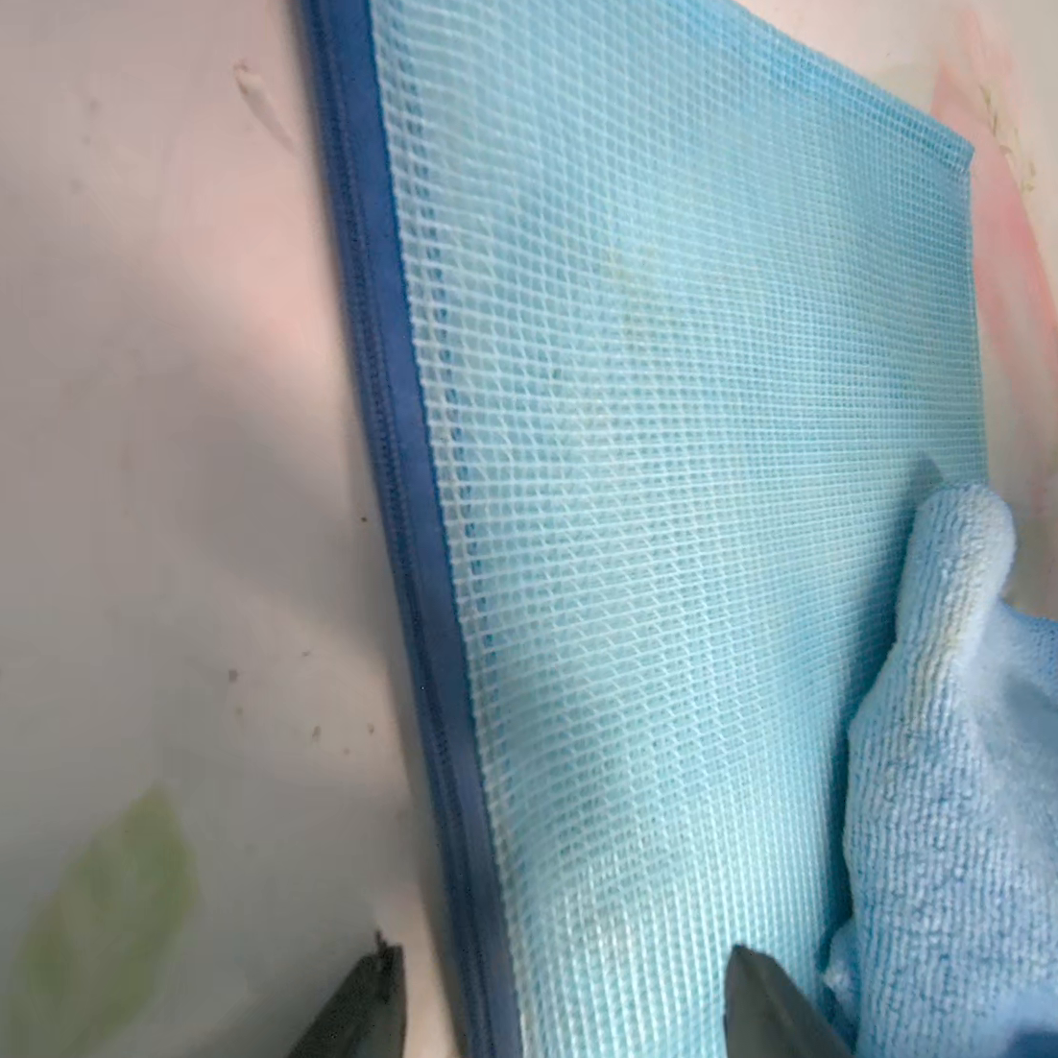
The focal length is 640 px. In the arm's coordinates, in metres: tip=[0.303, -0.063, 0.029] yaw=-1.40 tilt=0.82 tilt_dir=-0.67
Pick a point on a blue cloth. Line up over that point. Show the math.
Blue cloth: at (1045, 977)
Going straight down, the gripper lands at: (503, 921)
Offset right in the picture ~ 0.122 m
Offset up in the picture ~ -0.031 m
Picture right, in the arm's axes = (cos(yaw), sin(yaw)) = (cos(-1.40), sin(-1.40)) = (0.170, -0.985)
Picture up, in the arm's axes = (-sin(yaw), cos(yaw)) = (0.985, 0.170)
Move = offset right * picture right + offset up * picture up = 0.122 * (0.170, -0.985) + (-0.031) * (0.985, 0.170) = (-0.010, -0.125) m
New position = tip + move = (0.303, -0.063) + (-0.010, -0.125) = (0.293, -0.188) m
Distance to move = sqrt((-0.010)**2 + (-0.125)**2) = 0.125 m
Lined up to begin with (within 0.02 m)? 0.125 >= 0.02, so no
